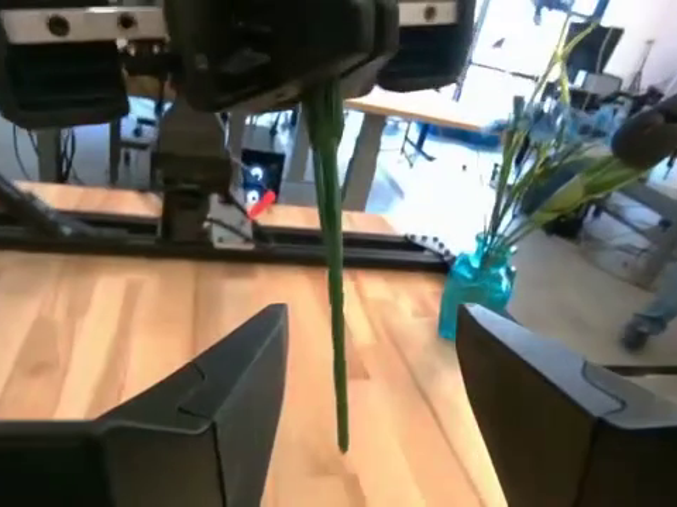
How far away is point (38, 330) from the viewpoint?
41.2 cm

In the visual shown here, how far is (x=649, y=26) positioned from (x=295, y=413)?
14.824 ft

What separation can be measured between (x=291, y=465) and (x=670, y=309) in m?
2.532

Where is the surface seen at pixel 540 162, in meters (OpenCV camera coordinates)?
(0.169, -0.076, 0.380)

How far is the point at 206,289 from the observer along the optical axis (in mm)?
521

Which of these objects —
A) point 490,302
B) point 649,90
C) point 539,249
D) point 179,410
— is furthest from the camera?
point 649,90

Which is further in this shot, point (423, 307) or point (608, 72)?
point (608, 72)

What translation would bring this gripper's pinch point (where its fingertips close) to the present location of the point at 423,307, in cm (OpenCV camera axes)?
(9.6, 5.1, 47.0)

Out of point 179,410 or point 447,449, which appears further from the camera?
point 447,449

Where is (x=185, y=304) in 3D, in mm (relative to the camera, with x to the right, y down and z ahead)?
(-162, 54, 488)

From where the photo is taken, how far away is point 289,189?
286.4 cm

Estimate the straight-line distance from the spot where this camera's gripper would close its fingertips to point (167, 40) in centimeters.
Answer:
11.7

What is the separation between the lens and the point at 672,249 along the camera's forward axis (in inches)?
111.23

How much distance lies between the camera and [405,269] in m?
0.653

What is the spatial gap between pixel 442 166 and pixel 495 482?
159.52 inches

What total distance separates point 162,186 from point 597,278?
2.977m

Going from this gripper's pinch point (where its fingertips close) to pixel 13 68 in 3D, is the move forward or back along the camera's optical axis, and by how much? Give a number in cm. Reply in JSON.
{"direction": "forward", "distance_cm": 3.0}

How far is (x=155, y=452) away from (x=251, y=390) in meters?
0.031

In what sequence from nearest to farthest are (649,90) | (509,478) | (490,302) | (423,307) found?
(509,478) → (490,302) → (423,307) → (649,90)

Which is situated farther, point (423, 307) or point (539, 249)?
point (539, 249)

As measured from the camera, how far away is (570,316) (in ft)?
7.817

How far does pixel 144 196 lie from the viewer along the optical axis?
2.223ft

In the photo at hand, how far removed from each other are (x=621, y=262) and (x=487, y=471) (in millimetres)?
3327

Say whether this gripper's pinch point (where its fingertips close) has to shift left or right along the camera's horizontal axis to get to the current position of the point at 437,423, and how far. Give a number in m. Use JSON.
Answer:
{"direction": "right", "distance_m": 0.079}

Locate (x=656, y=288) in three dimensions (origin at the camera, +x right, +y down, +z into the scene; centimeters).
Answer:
(202.5, 22.0, 289.5)

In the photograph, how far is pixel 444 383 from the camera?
1.525ft

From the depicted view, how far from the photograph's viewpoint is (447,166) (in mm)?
4255
